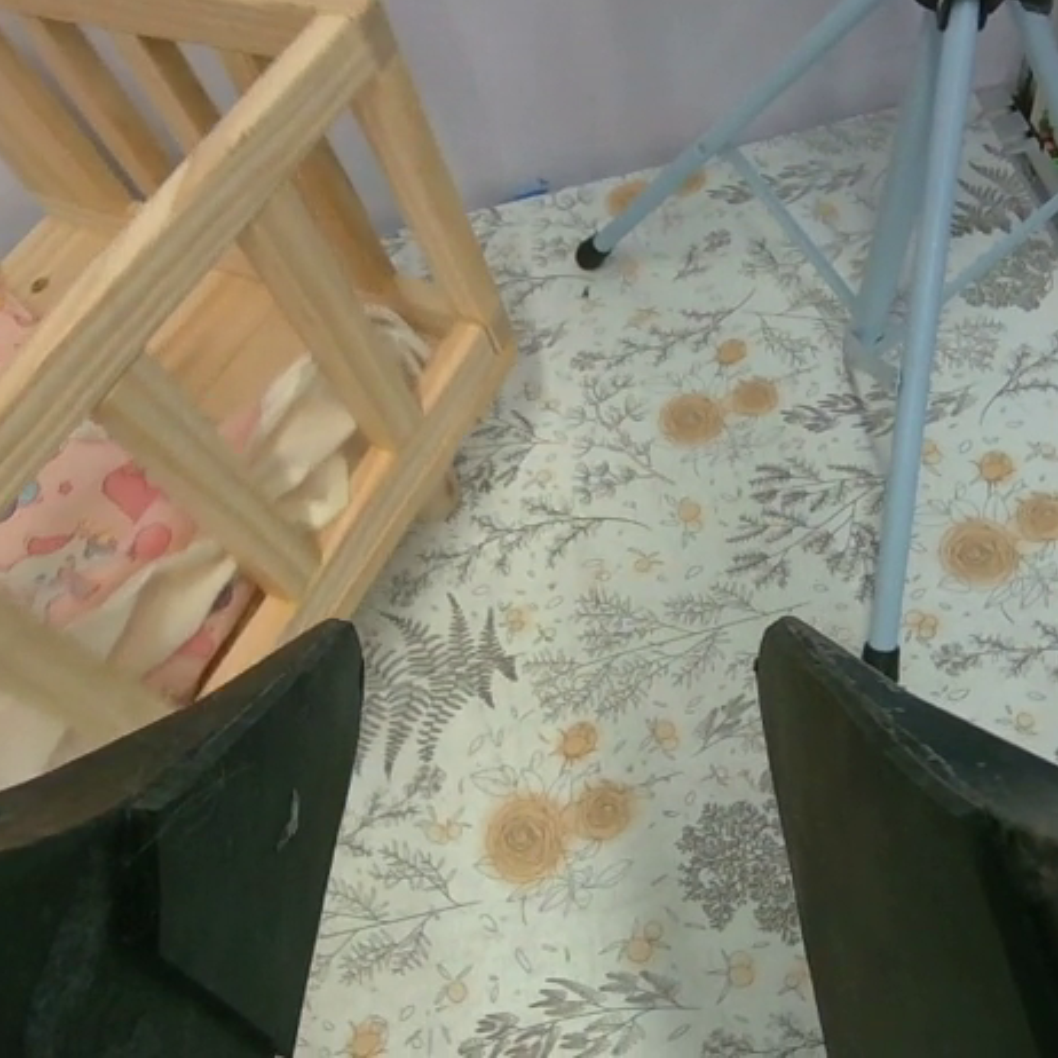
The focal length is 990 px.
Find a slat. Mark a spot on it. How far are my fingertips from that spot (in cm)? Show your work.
Where the fingertips would meet: at (558, 641), depth ≈ 14.9 cm
Slat: at (145, 415), depth ≈ 34.2 cm
Ahead = object depth − fingertip depth = 34.2 − 14.9 = 19.3 cm
Right of the fingertips ≈ -14.4 cm
Down from the fingertips ≈ -5.4 cm
Straight-line distance = √(ahead² + right² + down²) = √(19.3² + (-14.4)² + (-5.4)²) = 24.7 cm
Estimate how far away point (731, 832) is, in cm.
47.9
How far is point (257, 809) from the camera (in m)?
0.100
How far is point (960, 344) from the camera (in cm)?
59.3
